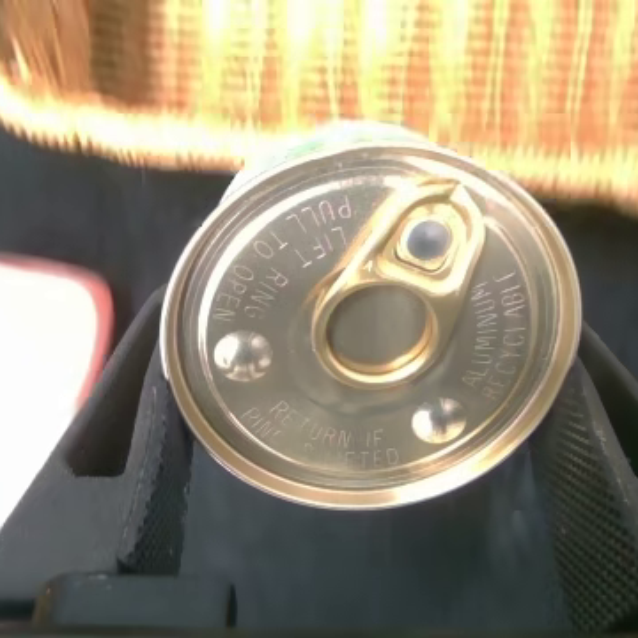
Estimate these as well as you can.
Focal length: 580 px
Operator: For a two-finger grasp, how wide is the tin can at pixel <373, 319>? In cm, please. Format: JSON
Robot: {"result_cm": 6.8}
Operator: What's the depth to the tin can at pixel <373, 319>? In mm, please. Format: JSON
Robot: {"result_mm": 96}
